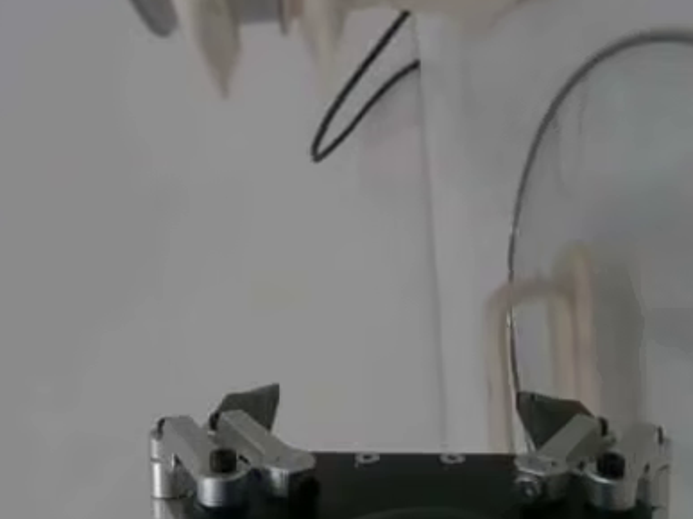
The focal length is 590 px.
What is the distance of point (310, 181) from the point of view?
595 millimetres

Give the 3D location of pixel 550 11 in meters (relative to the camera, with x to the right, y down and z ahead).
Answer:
(0.105, -0.127, 0.300)

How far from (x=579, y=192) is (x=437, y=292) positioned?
0.270 meters

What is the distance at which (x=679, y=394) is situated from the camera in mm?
220

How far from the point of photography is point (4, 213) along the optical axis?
0.575 m

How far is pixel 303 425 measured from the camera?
0.587 m

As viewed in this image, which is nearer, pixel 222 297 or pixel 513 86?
pixel 513 86

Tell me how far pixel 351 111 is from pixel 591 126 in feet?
1.177

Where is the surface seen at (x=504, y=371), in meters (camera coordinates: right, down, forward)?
(0.067, 0.048, 0.249)

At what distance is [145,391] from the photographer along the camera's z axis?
0.577 m

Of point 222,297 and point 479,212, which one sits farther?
point 222,297

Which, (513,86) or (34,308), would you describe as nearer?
(513,86)

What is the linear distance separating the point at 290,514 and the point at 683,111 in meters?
0.190

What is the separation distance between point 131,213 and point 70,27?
0.196 m

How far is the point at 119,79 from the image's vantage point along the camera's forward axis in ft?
1.950

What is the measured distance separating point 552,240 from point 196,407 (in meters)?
0.401

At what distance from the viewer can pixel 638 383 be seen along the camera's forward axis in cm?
24.4

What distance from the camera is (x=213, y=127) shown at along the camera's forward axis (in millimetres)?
592

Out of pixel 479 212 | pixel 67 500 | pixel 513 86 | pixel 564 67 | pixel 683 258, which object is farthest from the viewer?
pixel 67 500

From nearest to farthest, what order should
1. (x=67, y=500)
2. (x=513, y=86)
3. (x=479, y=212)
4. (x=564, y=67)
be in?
1. (x=564, y=67)
2. (x=513, y=86)
3. (x=479, y=212)
4. (x=67, y=500)

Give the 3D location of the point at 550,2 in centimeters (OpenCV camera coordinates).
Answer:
(10.5, -13.1, 29.9)

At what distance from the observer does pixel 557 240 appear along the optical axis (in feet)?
1.007

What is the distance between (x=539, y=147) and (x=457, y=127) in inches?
5.50
